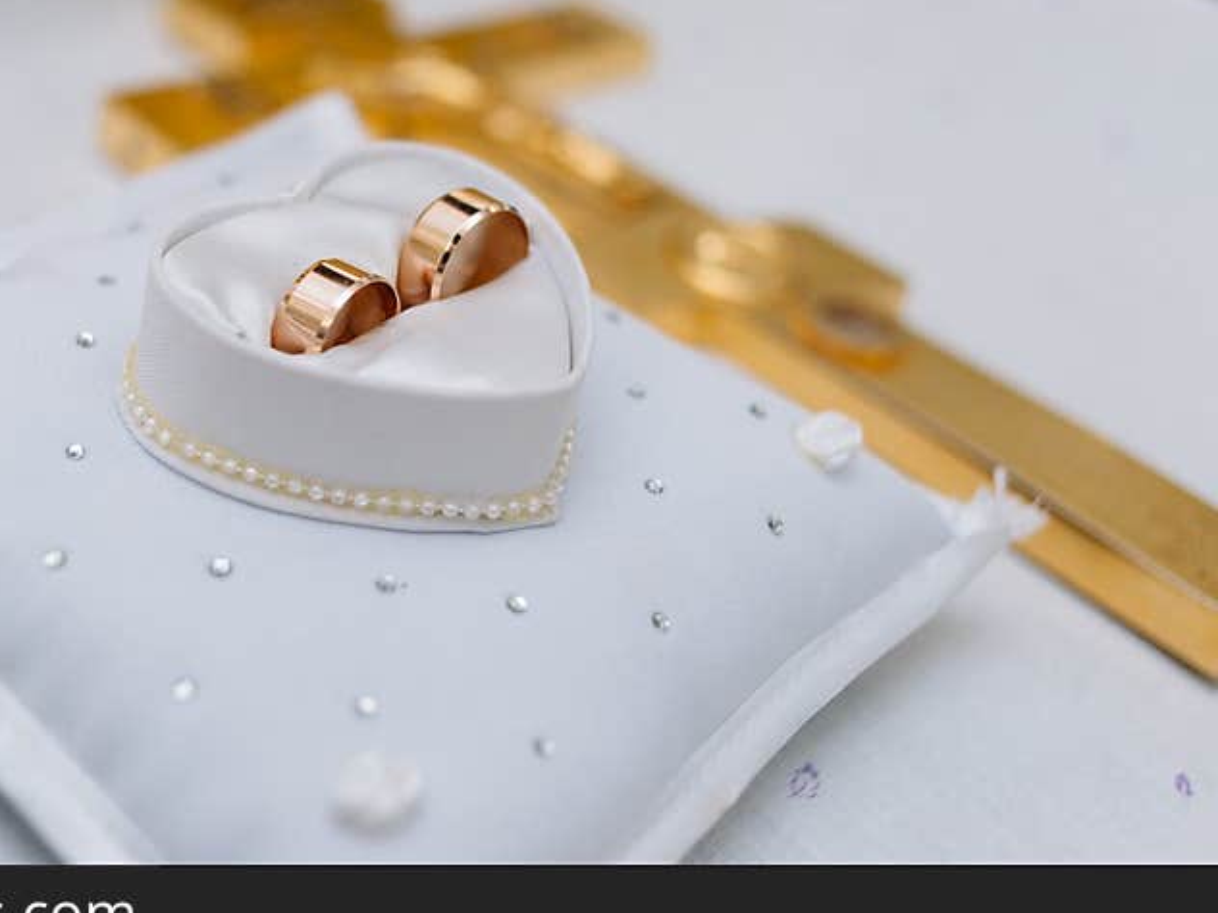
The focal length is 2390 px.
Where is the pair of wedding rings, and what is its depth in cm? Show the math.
Pixel: (421, 276)
Opposite edges: (270, 338), (521, 214)
Size in pixels = sqrt((521 - 270)**2 + (338 - 214)**2) = 280 px
Real size ~ 4.2 cm
Distance from the camera = focal length * real size / size in pixels = 2390 * 4.2 / 280 = 35.9 cm
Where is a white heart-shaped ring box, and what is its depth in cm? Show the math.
Pixel: (376, 390)
Opposite edges: (141, 332), (581, 382)
Size in pixels = sqrt((581 - 141)**2 + (382 - 332)**2) = 443 px
Real size ~ 6.4 cm
Distance from the camera = focal length * real size / size in pixels = 2390 * 6.4 / 443 = 34.5 cm
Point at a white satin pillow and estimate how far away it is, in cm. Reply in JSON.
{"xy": [272, 609], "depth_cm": 33.1}
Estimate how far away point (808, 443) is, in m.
0.381
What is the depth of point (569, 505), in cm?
35.9
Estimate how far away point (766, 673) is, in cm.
35.5
